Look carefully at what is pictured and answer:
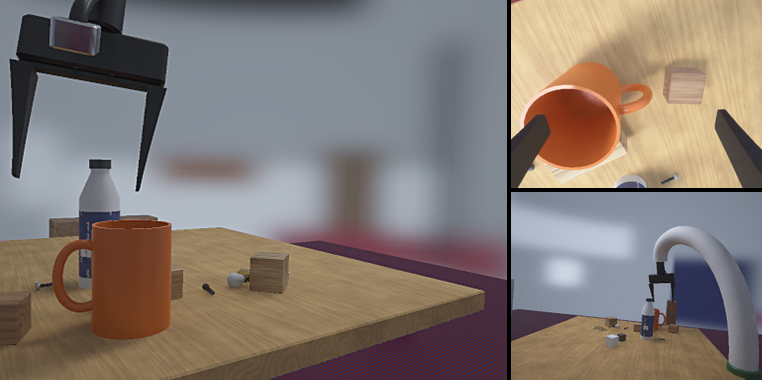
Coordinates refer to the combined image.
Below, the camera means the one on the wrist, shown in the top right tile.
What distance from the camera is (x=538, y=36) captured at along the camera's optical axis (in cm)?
24.4

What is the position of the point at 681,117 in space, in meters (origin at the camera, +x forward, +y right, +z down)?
(0.292, 0.069, 0.036)

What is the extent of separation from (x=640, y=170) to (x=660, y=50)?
7.75 inches

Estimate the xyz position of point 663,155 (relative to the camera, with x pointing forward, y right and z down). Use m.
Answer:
(0.313, 0.045, 0.100)

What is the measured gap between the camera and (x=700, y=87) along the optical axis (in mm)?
236

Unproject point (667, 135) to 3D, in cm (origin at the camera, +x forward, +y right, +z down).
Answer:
(30.1, 5.0, 6.6)

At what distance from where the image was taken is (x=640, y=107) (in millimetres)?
183

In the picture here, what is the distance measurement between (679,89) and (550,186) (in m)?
0.26

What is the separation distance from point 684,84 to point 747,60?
0.11 m

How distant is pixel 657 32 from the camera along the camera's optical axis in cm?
25.0

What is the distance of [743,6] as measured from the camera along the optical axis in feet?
0.81

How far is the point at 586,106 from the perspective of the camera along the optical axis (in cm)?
27.3

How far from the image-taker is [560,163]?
181mm

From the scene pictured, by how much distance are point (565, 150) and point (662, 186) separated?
0.21 metres

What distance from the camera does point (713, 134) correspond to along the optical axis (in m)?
0.31

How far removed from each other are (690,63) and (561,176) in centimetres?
23.3

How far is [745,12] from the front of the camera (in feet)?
0.82
